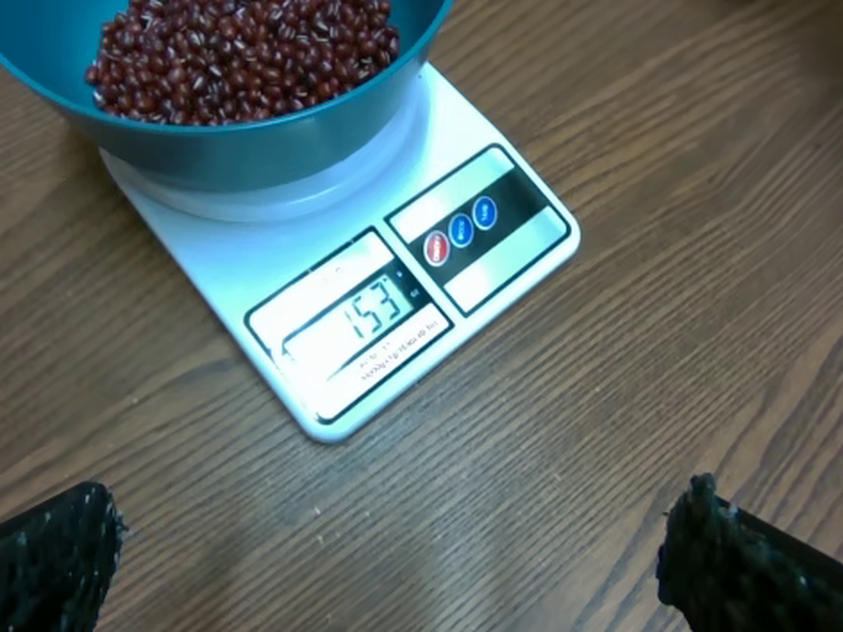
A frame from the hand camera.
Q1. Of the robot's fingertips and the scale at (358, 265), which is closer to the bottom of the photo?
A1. The robot's fingertips

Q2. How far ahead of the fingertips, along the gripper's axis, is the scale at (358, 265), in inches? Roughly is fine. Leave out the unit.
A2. 6

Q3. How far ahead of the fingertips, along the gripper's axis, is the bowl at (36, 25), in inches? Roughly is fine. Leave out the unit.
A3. 6

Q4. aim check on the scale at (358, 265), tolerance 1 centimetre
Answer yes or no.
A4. No

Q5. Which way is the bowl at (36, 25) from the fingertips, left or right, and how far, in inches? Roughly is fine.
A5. left by 5

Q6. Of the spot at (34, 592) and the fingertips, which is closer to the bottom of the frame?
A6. The spot at (34, 592)

